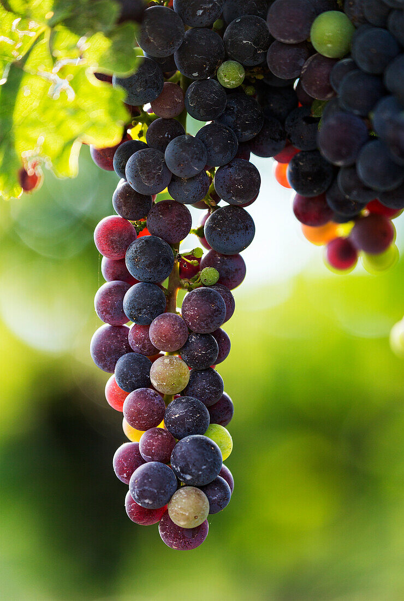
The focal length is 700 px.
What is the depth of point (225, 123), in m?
0.214
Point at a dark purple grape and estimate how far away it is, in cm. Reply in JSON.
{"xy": [342, 138], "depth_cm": 17.9}
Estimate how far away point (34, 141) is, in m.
0.194
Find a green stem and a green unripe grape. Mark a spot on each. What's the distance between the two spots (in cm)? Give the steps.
Green stem: at (173, 284), depth ≈ 23.0 cm
Green unripe grape: at (332, 34), depth ≈ 18.5 cm
Offset across the image ≈ 7.9 cm
Depth offset = 23.0 − 18.5 = 4.5 cm
Straight-line distance = √(offset across the image² + depth offset²) = √(7.9² + 4.5²) = 9.1 cm
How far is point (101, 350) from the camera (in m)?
0.231
